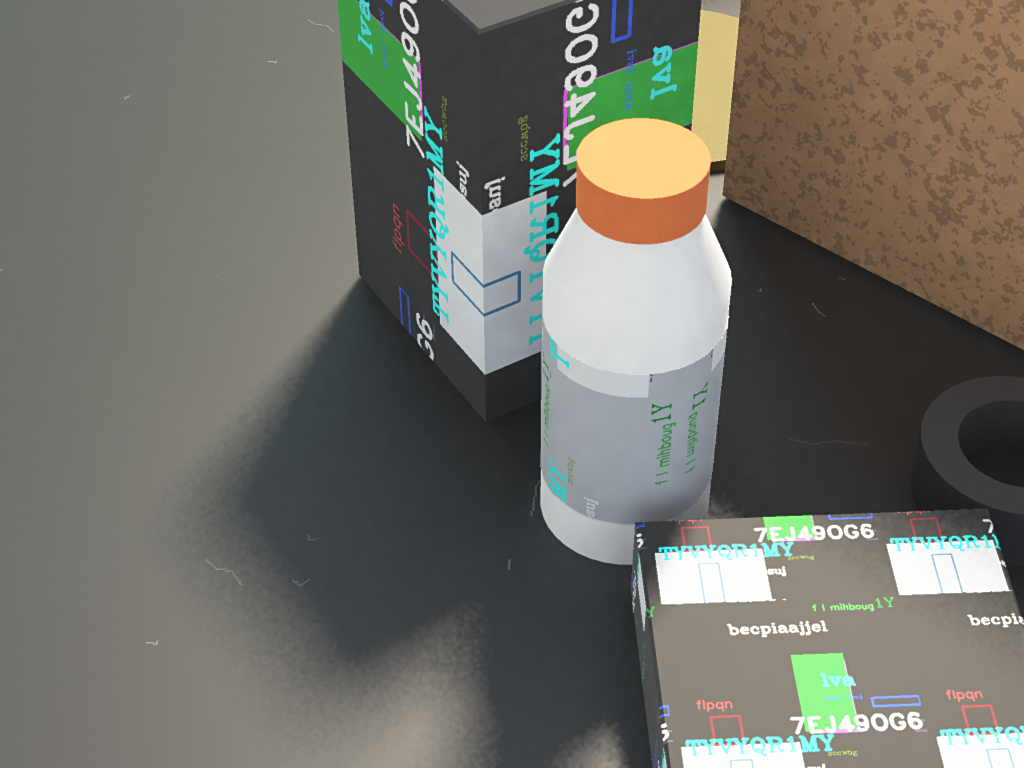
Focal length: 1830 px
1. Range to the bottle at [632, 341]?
41.8 centimetres
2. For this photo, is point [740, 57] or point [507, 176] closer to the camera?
point [507, 176]
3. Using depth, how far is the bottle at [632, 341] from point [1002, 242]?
14.8 centimetres
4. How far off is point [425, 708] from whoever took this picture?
43.9 centimetres
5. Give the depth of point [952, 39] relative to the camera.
48.8 centimetres
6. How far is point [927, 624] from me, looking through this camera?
42.3 centimetres
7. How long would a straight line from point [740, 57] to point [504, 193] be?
12.2 centimetres
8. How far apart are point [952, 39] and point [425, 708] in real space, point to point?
22.5 centimetres
